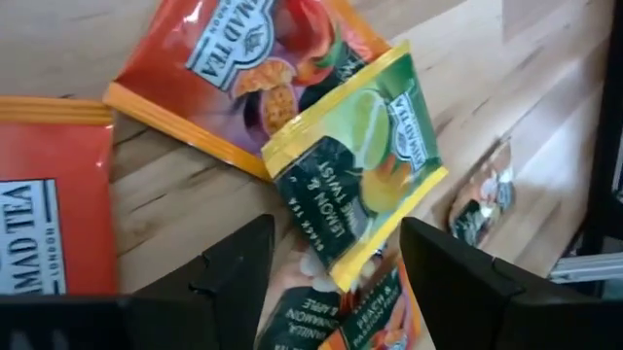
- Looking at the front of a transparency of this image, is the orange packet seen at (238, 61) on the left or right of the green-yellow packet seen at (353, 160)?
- left
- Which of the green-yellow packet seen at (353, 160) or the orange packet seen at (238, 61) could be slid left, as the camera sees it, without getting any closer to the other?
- the orange packet
